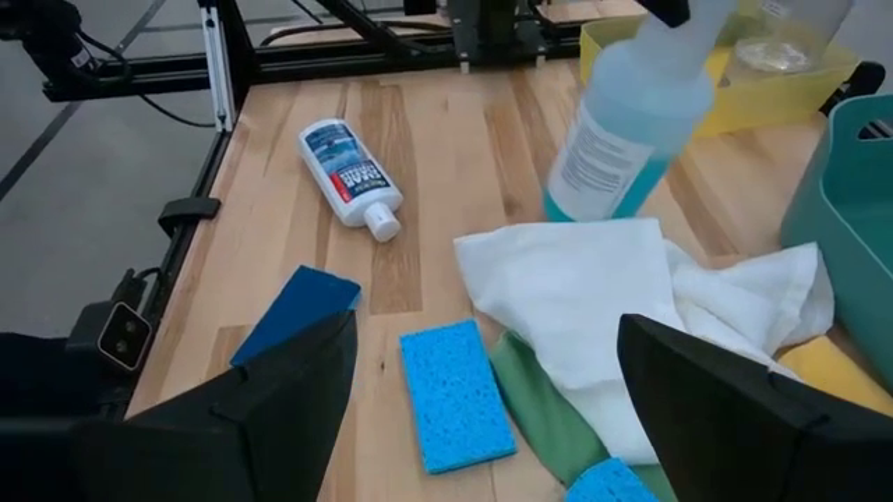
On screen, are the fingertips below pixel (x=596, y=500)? No.
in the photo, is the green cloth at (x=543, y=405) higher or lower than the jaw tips In the photo, the green cloth at (x=543, y=405) appears lower than the jaw tips.
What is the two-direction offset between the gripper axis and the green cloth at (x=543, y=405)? It's 5.9 cm right and 16.4 cm down.
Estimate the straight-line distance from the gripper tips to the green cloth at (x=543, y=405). Looks like 24.7 cm.
